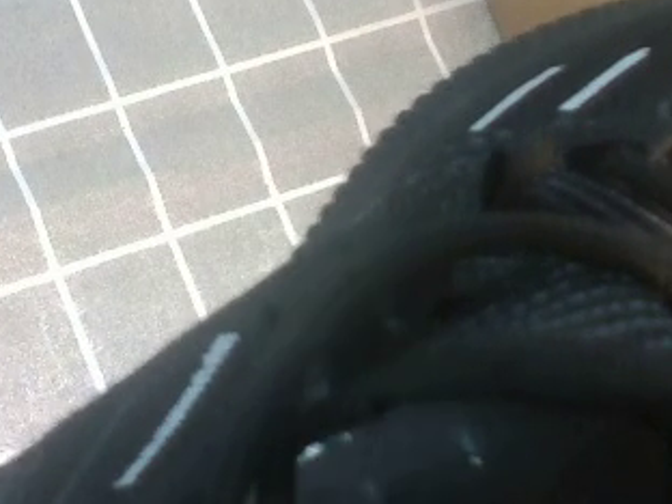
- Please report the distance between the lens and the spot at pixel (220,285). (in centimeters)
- ~41.4 cm
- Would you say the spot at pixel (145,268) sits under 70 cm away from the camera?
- yes
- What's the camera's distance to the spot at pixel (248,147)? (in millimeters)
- ~431 mm
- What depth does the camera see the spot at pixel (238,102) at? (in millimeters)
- ~434 mm
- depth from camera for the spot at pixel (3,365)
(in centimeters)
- ~38.4 cm
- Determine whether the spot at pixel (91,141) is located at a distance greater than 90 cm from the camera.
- no
